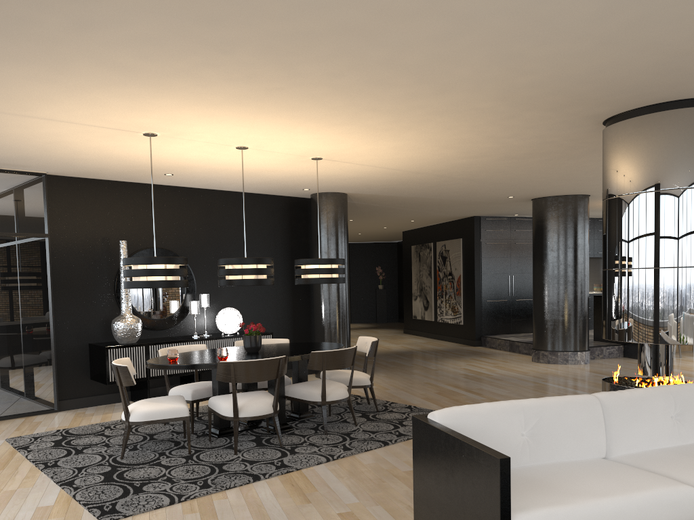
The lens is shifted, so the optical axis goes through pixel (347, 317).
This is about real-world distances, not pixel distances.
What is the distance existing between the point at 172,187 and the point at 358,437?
171 inches

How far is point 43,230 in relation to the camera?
681 cm

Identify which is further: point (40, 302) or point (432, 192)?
point (432, 192)

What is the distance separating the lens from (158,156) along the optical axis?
603 cm

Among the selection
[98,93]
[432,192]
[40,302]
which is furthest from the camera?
[432,192]

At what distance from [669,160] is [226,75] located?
3302 millimetres

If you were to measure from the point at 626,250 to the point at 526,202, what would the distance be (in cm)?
581

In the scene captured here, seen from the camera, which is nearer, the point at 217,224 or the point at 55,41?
the point at 55,41

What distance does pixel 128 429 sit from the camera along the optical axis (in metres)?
4.95

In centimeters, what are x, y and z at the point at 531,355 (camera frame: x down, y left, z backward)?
(71, -337, -1094)

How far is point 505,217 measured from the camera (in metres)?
12.7

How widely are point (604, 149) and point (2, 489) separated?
5.39 meters

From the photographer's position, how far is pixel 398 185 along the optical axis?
8.19 metres

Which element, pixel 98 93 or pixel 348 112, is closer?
pixel 98 93

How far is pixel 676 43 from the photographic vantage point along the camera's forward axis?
3380 millimetres

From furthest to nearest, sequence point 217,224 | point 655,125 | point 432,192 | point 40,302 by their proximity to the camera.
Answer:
point 432,192 > point 217,224 > point 40,302 > point 655,125

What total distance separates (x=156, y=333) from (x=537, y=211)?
6314mm

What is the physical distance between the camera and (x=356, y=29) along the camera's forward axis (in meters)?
3.09

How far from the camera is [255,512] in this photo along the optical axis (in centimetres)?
376

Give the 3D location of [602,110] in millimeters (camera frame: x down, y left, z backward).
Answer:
(-1631, -2013, -4719)

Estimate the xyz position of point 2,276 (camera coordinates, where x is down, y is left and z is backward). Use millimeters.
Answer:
(-446, 3772, -6548)

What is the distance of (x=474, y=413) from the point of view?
295 centimetres

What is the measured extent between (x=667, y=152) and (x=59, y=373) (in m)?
6.55
